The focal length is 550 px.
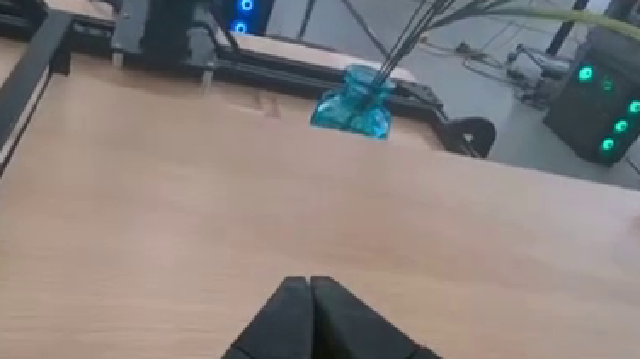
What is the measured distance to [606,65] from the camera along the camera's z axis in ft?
11.467

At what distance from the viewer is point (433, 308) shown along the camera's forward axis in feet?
0.715

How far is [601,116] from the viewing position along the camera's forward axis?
11.328 ft

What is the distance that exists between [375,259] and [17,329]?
14.0 centimetres

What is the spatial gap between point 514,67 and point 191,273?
13.587ft

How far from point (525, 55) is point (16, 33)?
3.940 metres

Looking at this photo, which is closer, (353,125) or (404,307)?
(404,307)

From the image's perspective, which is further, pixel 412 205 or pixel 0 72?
pixel 0 72

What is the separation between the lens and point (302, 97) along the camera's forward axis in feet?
2.366

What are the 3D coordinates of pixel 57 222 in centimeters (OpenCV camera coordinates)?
(-9.5, 1.5, 18.7)

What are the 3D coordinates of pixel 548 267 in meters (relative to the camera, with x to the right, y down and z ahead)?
(0.107, 0.043, 0.273)

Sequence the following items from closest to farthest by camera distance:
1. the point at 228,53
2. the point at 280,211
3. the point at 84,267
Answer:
the point at 84,267, the point at 280,211, the point at 228,53

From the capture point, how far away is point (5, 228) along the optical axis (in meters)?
0.175

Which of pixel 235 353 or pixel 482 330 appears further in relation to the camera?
pixel 482 330

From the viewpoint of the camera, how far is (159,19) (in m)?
0.647

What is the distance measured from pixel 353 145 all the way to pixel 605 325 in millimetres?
149

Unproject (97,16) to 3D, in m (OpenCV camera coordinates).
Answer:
(-0.297, -0.217, 0.716)

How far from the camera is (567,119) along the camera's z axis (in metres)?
3.643

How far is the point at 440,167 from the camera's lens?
32.9 cm

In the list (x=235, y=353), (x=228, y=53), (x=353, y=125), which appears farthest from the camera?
(x=228, y=53)

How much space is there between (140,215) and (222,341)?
0.213 feet

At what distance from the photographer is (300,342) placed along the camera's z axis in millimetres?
76

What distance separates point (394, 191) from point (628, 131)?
3578mm
